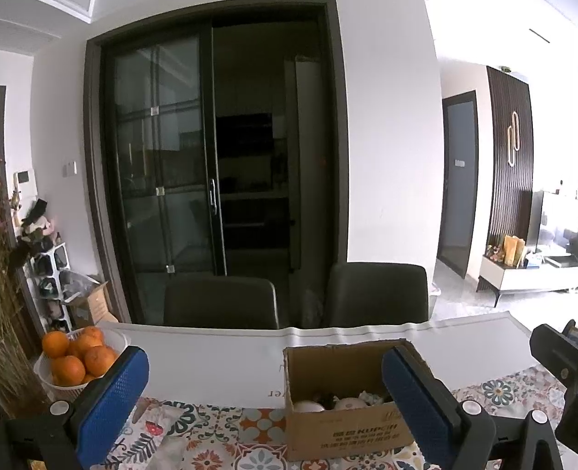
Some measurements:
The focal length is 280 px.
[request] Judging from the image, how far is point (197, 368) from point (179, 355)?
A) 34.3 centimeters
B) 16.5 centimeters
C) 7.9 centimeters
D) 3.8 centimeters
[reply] C)
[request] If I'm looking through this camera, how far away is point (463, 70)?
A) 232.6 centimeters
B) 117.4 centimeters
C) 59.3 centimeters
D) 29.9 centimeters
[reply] A)
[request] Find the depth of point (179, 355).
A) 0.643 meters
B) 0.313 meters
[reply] A)
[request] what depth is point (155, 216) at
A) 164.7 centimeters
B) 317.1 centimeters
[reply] A)
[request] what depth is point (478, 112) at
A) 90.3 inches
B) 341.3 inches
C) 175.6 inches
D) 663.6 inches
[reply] A)
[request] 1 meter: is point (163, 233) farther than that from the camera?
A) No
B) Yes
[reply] B)
